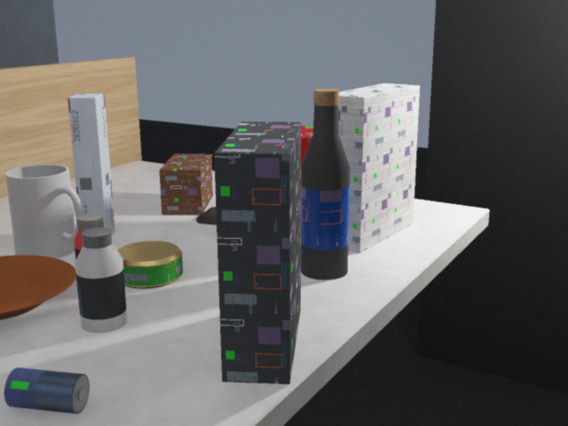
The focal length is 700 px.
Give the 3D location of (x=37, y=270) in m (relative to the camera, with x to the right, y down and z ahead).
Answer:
(-0.307, 0.071, 0.871)

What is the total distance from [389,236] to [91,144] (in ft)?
1.461

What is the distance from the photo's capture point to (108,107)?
56.74 inches

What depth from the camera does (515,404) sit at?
6.431 ft

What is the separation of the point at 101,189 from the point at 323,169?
13.70 inches

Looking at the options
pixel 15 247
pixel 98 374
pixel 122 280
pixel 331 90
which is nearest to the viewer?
pixel 98 374

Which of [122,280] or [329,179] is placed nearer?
[122,280]

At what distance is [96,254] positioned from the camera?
2.347 ft

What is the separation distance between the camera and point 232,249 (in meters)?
0.598

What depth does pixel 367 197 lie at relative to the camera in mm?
952

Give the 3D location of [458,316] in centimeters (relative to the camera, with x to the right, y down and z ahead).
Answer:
(53.1, 31.5, 212.8)

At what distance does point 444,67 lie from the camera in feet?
6.427

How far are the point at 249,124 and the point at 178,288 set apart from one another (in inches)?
9.70

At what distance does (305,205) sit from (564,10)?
1246mm

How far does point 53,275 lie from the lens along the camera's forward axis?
85.4cm

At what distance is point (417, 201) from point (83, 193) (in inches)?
22.10

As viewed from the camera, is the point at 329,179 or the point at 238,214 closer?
the point at 238,214

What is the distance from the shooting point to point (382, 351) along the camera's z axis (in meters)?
2.264

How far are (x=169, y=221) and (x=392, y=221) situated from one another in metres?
0.351

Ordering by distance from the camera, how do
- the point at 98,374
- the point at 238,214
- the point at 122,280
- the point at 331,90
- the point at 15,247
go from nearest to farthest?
1. the point at 238,214
2. the point at 98,374
3. the point at 122,280
4. the point at 331,90
5. the point at 15,247

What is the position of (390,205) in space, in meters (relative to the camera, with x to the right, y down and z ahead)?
(0.154, -0.011, 1.011)

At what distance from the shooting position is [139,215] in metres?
1.141

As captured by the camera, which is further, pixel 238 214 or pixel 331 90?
pixel 331 90
